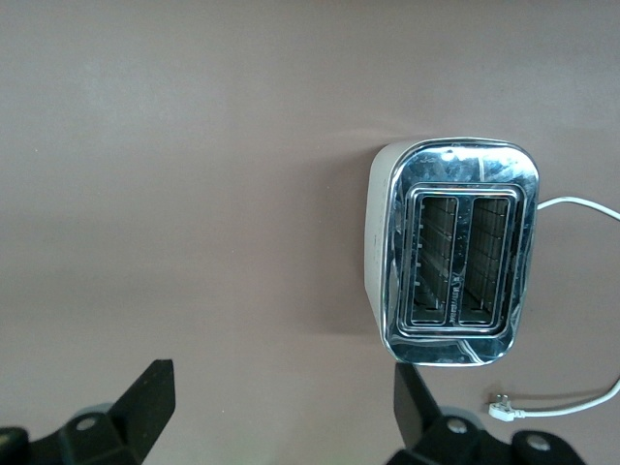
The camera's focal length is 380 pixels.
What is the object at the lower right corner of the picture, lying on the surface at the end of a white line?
A white electrical plug.

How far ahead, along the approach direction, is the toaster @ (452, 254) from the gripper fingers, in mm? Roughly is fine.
225

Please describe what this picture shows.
The picture shows a two-slot toaster with a chrome top and a white cord on a plain greyish-beige surface, with two black gripper fingers visible along the bottom edge.

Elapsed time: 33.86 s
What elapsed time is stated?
The stated elapsed time is 33.86 s.

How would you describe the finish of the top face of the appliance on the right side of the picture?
The top face has a shiny, mirror-like metallic finish.

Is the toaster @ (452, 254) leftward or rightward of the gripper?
right

